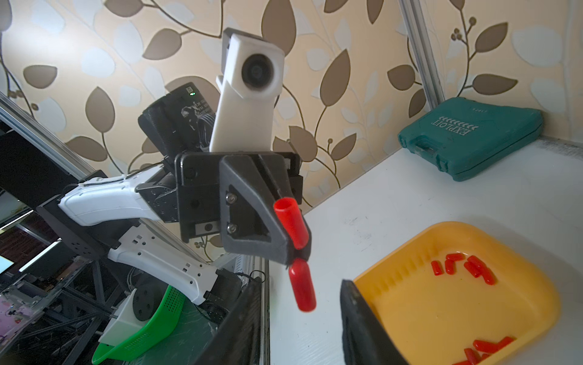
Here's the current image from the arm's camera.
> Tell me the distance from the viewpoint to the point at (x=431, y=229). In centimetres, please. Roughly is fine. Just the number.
35
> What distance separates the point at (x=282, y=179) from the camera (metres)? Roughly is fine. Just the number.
0.14
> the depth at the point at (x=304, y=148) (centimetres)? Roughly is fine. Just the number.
69
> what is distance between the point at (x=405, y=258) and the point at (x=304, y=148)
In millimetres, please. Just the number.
434
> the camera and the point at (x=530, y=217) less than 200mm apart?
no
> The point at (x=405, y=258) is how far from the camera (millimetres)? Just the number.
360
